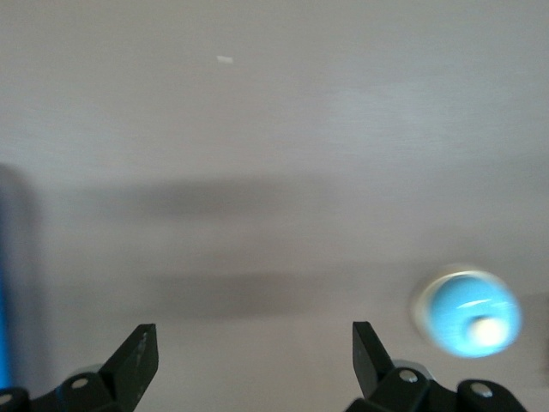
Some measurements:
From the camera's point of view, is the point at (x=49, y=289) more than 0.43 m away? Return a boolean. False
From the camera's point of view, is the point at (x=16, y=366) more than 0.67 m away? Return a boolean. False
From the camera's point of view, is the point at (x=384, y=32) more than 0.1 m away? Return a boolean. True
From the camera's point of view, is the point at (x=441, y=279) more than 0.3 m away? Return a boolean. False
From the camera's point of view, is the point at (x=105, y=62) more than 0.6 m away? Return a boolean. False
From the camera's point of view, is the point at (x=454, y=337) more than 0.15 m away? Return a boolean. True
